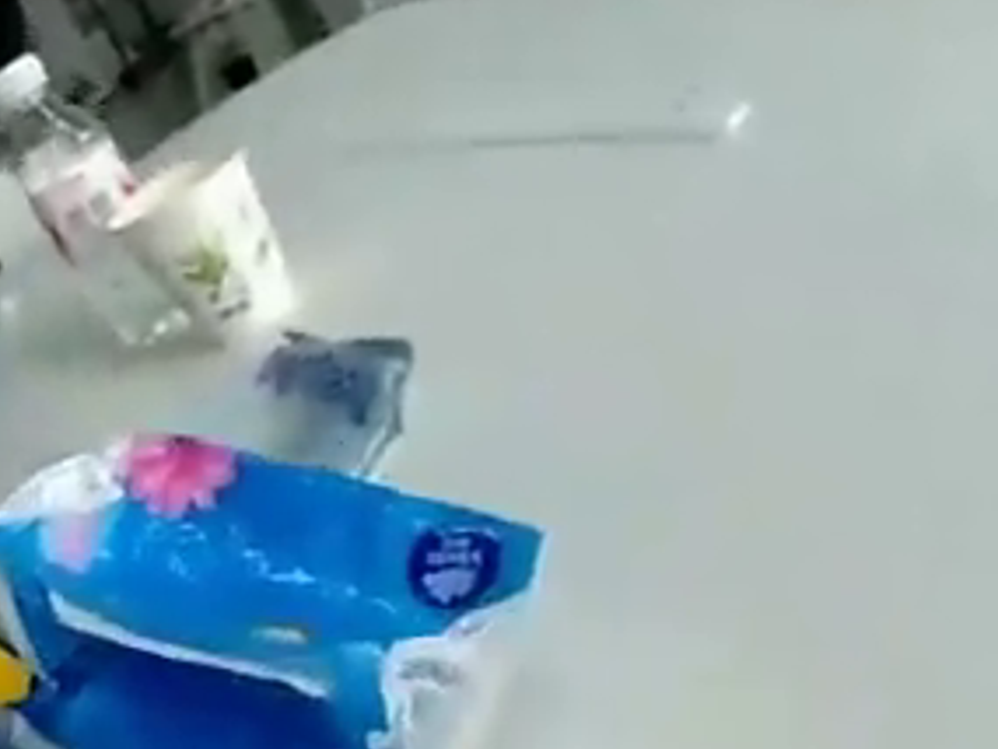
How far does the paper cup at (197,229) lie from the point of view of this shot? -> It's about 31.3 centimeters away.
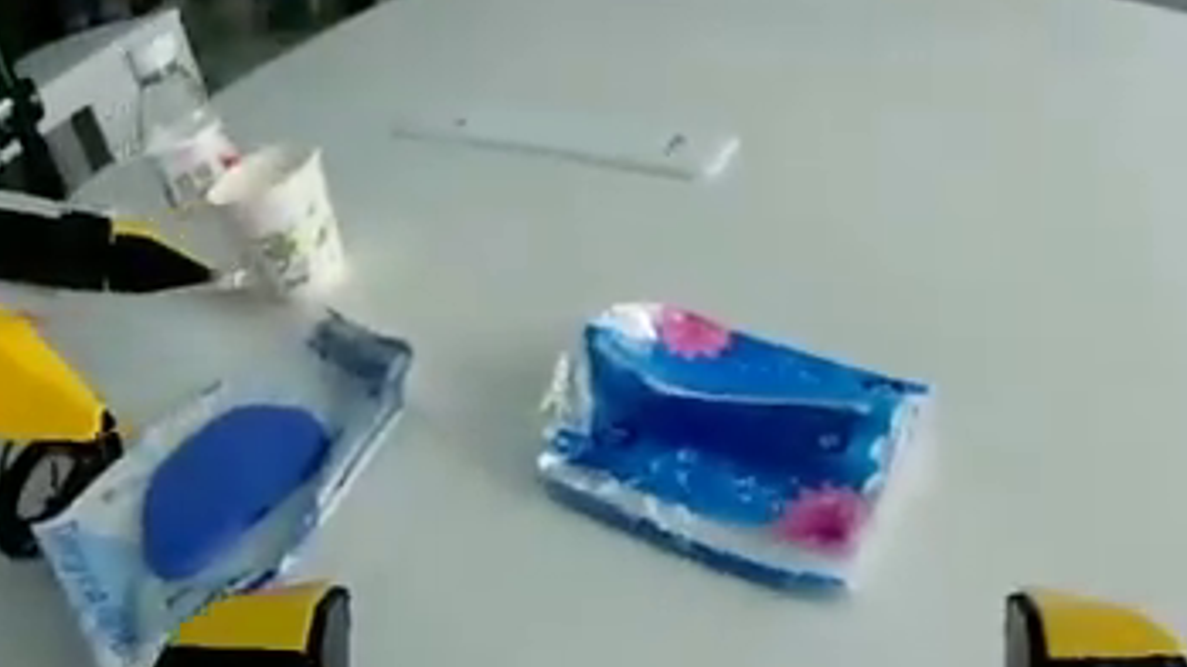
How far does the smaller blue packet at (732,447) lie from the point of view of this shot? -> It's about 26.7 centimeters away.
